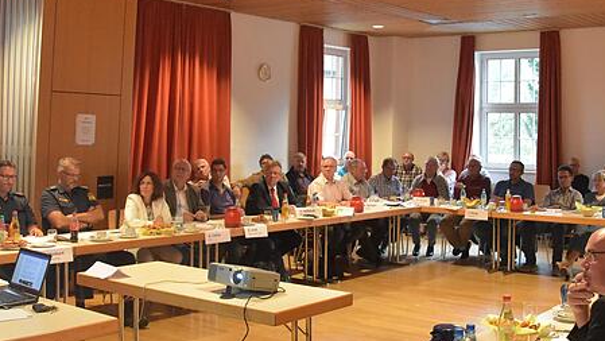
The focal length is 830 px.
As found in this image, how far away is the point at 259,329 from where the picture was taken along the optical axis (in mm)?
6189

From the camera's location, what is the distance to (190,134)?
9747 mm

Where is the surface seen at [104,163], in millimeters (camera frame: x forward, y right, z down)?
(8062, -1905, -65)

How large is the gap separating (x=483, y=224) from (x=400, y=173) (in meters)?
2.23

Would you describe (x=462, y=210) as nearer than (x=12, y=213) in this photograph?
No

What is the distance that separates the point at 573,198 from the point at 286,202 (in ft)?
11.7

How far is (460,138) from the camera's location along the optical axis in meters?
12.1

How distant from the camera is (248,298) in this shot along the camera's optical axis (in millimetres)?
3868

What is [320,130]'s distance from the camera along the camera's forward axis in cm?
1148

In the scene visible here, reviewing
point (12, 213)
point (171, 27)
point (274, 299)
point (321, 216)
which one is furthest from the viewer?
point (171, 27)

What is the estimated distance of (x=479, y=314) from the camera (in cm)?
668

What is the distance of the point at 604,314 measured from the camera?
89.4 inches

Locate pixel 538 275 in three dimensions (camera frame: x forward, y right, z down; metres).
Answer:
(8.51, 2.46, 1.10)

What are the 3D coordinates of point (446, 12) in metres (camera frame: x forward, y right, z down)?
(9.90, 1.74, -1.91)

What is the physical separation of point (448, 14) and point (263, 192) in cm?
356

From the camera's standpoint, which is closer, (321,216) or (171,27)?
(321,216)

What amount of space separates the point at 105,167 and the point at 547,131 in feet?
20.4

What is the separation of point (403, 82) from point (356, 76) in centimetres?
93

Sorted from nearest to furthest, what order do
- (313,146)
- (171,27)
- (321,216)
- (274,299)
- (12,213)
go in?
(274,299) → (12,213) → (321,216) → (171,27) → (313,146)

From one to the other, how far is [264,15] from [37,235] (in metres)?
5.32

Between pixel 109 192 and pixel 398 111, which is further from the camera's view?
pixel 398 111

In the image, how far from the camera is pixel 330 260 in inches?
335

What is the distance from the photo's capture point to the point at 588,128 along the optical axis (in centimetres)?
1117
